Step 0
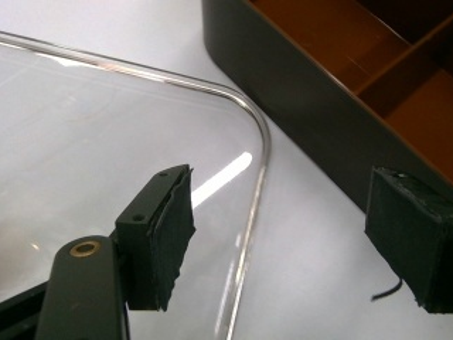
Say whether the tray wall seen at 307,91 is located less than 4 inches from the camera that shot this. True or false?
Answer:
False.
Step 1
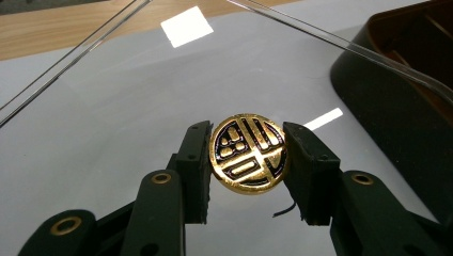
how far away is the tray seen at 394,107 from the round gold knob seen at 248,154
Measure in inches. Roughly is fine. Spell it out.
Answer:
Seven inches.
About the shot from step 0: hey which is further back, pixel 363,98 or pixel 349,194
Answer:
Pixel 349,194.
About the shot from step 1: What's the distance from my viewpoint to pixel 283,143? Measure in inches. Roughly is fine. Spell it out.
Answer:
Four inches.
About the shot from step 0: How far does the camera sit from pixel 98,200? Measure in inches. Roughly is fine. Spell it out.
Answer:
Seven inches.
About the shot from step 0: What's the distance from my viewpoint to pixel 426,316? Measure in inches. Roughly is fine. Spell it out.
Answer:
Six inches.
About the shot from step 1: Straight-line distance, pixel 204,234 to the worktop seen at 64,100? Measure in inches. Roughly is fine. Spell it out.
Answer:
Six inches.
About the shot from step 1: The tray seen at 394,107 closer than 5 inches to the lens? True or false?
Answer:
False.
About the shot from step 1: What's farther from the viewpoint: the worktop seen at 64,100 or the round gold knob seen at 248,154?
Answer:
The worktop.
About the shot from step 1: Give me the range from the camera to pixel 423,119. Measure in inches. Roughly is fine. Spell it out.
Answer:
Seven inches.
